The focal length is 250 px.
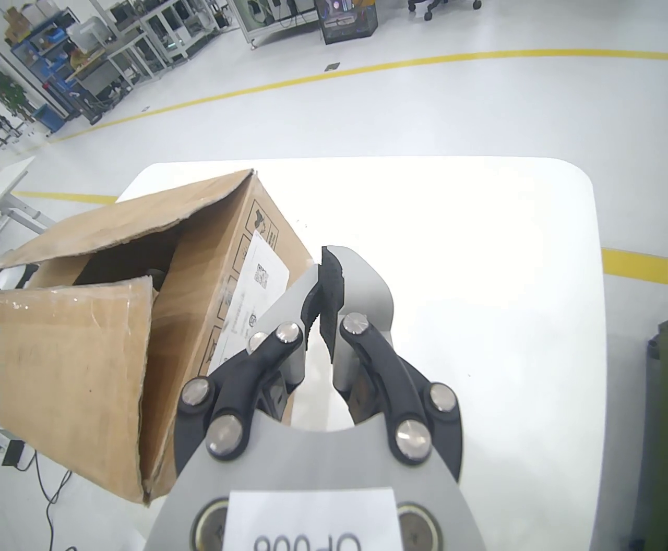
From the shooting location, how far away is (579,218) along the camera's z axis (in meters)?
0.260

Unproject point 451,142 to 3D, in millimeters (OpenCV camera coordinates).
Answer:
(653, -632, 1208)

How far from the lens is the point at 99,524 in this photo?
82.7 cm

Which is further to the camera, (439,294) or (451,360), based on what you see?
(439,294)

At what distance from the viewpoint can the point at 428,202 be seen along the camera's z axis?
0.340 m

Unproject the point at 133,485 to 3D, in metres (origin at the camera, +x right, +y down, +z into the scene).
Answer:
(-0.099, 0.115, 0.123)

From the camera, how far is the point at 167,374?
158 millimetres

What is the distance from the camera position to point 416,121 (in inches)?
53.86

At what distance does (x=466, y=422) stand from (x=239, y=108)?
269.7cm

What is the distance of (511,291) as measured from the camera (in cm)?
25.1

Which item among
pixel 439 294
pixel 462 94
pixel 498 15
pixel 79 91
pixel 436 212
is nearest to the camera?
pixel 439 294

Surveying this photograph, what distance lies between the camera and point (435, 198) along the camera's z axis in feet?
1.114

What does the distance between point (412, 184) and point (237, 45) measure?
4432mm

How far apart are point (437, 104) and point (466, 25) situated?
1099mm

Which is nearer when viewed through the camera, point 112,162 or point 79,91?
point 112,162

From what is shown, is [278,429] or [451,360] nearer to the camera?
[278,429]

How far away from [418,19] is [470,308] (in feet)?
9.684

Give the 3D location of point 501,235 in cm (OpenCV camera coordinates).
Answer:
(21.3, -3.9, 28.3)

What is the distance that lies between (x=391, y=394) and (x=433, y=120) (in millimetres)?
1637

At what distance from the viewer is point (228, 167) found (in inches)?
22.05

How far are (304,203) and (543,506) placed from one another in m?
0.439

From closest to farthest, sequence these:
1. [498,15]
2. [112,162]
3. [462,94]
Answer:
[462,94], [498,15], [112,162]

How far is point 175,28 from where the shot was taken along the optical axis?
3.741 m
